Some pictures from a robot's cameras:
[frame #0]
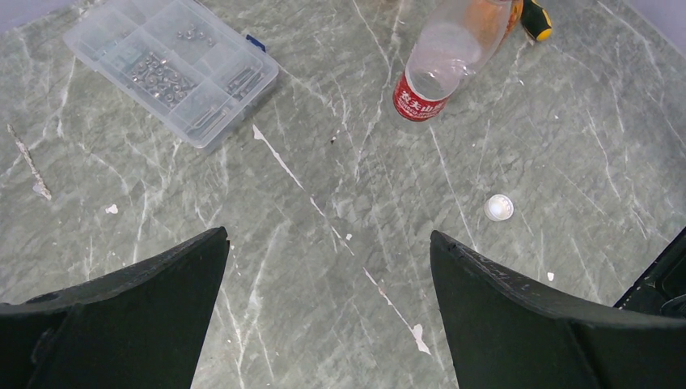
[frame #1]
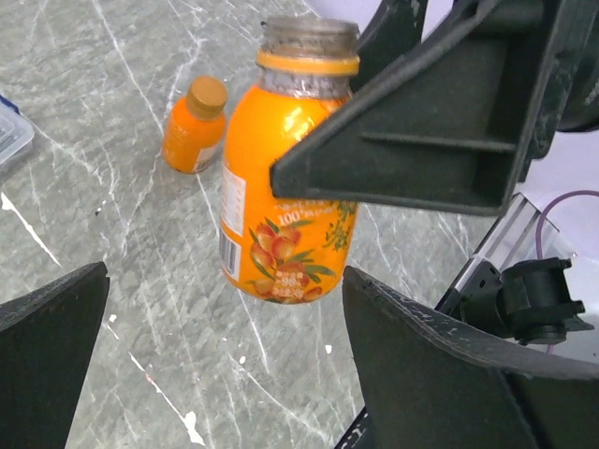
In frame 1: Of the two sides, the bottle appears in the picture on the left.
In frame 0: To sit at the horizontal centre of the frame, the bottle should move left.
